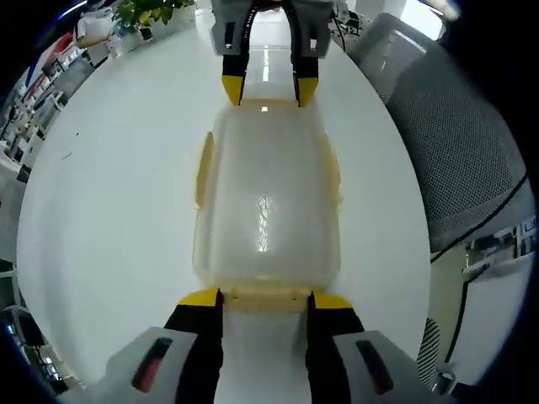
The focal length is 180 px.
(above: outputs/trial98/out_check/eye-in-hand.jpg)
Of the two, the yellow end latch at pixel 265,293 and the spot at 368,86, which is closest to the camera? The yellow end latch at pixel 265,293
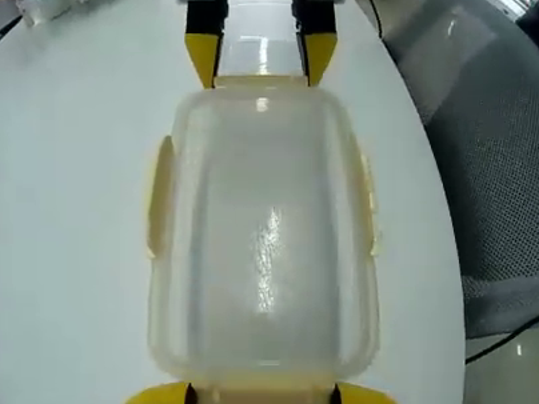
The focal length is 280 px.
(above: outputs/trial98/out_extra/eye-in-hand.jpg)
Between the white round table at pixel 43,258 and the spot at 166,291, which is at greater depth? The white round table at pixel 43,258
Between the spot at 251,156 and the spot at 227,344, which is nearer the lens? The spot at 227,344
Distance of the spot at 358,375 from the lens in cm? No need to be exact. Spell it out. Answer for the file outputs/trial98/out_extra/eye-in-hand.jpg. Seventeen centimetres
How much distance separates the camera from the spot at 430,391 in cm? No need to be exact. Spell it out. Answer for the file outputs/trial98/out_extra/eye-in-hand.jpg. Seventeen centimetres
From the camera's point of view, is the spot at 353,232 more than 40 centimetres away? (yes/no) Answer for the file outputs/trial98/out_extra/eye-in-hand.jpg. No
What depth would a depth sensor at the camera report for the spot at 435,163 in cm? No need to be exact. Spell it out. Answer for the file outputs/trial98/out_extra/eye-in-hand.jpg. Twenty-seven centimetres
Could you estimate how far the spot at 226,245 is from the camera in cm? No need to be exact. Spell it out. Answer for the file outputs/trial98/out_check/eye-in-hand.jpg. Thirteen centimetres
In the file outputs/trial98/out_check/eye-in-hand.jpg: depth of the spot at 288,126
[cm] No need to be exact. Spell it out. Sixteen centimetres
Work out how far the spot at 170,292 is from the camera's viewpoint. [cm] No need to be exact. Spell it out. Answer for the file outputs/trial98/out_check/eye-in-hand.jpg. Twelve centimetres
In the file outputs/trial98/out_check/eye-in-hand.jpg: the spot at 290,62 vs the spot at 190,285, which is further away The spot at 290,62
